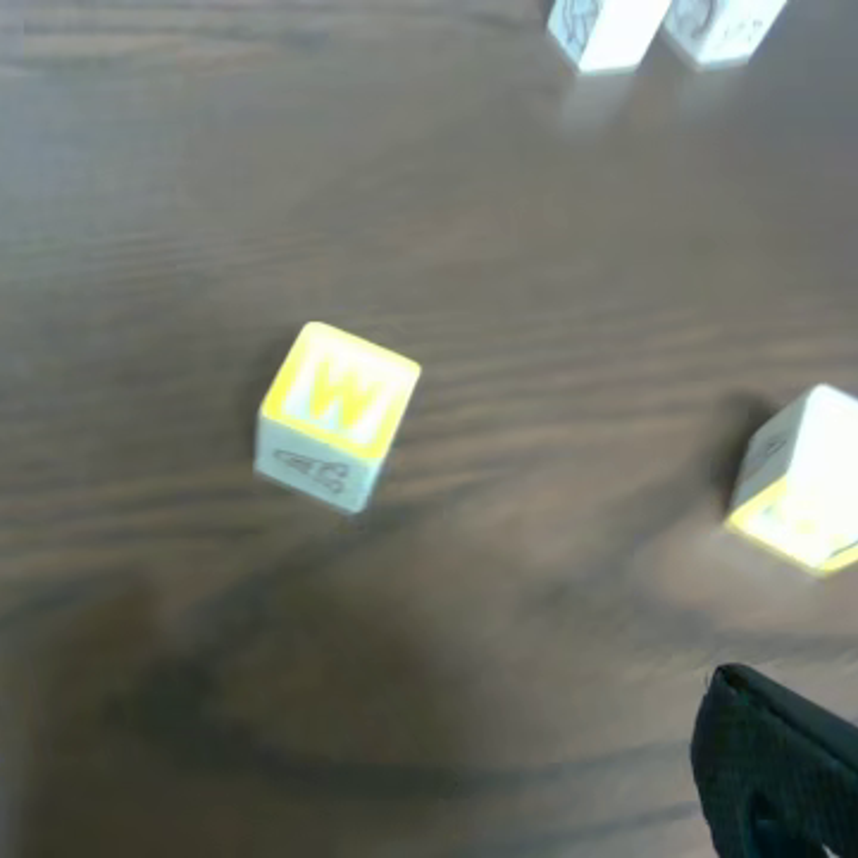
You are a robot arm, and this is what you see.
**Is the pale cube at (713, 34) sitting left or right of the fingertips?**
To line up with the pale cube at (713, 34), the gripper must shift right.

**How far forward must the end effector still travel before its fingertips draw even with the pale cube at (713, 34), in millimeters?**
Along the tool axis, the pale cube at (713, 34) sits beyond the tool tip by 264 mm.

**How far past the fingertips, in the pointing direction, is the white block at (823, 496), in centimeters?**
Ignoring sideways offset, the white block at (823, 496) is ahead of the fingertips along the gripper's axis by 9 cm.

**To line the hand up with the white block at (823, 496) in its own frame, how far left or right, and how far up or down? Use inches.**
Aligning the claw with the white block at (823, 496) in the gripper's frame takes 5 in to the right and 1 in down.

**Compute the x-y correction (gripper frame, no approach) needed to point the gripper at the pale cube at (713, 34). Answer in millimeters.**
The in-plane displacement from the gripper axis to the pale cube at (713, 34) amounts to 147 mm to the right and 79 mm up.

